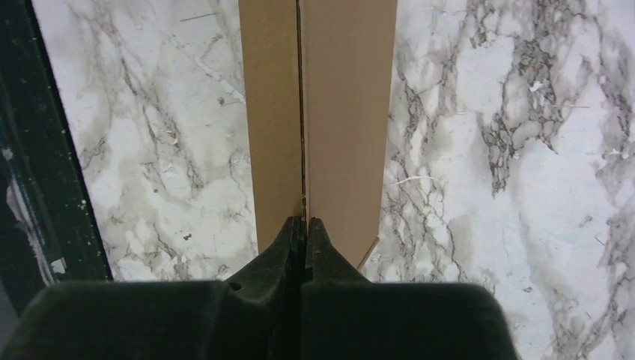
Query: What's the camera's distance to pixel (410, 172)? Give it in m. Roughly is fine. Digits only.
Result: 0.28
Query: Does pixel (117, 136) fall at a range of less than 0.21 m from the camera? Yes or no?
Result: no
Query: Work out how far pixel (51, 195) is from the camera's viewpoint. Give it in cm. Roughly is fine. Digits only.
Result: 32
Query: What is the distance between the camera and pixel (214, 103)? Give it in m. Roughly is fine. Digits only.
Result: 0.27
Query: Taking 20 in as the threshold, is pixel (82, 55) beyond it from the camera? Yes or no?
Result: no
